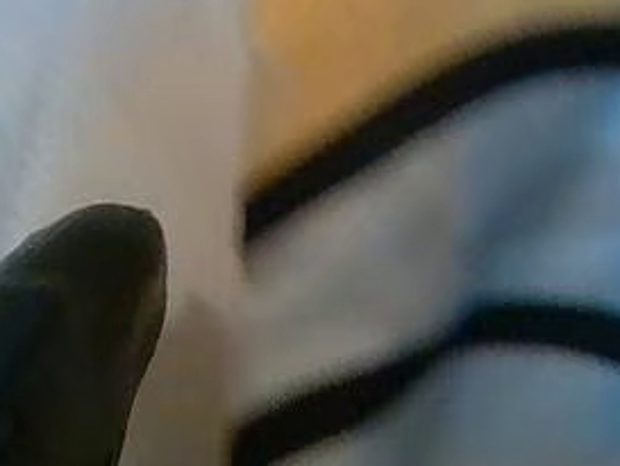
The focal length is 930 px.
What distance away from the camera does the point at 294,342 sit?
0.344 ft

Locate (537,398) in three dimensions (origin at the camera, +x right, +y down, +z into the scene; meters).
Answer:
(0.027, 0.020, 0.111)

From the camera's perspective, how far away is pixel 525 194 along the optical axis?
4.11 inches

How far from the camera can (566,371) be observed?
11.1 centimetres

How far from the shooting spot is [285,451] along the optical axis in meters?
0.11

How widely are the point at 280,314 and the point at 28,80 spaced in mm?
58

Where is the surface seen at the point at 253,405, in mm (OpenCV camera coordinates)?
(-6, 19, 106)

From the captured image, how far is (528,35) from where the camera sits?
9.8cm

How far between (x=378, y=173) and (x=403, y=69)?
0.038 feet

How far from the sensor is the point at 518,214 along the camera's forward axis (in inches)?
4.15

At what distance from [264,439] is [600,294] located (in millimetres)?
43

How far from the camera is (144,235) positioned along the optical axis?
4.27 inches

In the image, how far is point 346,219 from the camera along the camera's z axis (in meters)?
0.10

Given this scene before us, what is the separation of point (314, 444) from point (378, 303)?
1.7 centimetres

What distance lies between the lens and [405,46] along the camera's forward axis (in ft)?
0.32

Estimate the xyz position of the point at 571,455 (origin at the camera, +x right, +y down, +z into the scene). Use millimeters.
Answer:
(32, 27, 113)
